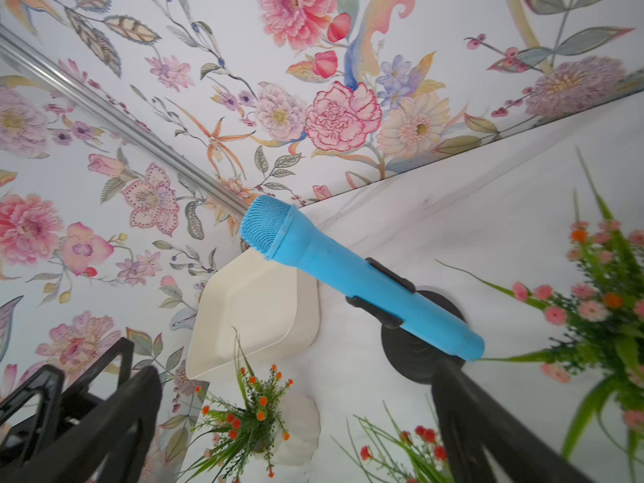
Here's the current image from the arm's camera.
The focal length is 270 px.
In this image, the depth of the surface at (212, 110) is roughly 0.528 metres.
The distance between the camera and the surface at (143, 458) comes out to 0.085 metres.
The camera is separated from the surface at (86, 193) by 0.535 metres.
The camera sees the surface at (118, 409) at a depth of 0.074 metres.
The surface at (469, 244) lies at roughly 0.408 metres from the camera.
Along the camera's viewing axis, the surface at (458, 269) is 0.402 metres out.
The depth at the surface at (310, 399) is 0.452 metres.
